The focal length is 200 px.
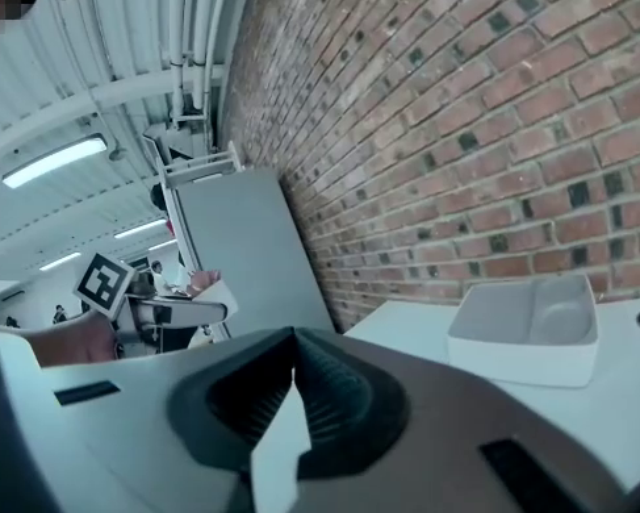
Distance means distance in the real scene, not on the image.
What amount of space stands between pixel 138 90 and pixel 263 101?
1259 mm

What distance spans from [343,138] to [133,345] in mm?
742

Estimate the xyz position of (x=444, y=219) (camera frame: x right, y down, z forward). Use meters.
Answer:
(0.322, -0.088, 0.465)

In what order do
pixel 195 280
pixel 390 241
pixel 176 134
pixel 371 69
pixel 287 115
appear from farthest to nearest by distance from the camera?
pixel 176 134 → pixel 287 115 → pixel 390 241 → pixel 371 69 → pixel 195 280

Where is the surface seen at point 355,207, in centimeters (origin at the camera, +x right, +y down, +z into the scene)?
(13.2, -17.8, 70.5)

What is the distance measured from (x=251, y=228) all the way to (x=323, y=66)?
2.405ft

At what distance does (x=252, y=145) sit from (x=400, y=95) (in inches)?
44.43

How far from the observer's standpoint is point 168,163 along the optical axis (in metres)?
1.916

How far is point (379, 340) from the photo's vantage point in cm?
54.6

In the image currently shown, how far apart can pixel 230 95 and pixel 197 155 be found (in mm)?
1121

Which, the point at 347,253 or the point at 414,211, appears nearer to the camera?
the point at 414,211

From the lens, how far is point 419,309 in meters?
0.602

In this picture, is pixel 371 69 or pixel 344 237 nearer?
pixel 371 69

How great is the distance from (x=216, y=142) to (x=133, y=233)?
9.846 feet

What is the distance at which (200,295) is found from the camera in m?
0.235

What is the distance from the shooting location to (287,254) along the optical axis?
0.962 m

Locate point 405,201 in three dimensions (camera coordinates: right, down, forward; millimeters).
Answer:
(248, -151, 537)

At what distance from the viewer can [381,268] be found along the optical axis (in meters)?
0.721

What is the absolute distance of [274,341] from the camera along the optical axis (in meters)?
0.090

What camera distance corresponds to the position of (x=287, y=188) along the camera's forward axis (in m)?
1.055

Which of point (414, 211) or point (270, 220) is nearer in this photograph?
point (414, 211)

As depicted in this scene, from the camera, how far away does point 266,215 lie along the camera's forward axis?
0.919m

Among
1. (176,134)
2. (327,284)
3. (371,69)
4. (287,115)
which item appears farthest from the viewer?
(176,134)
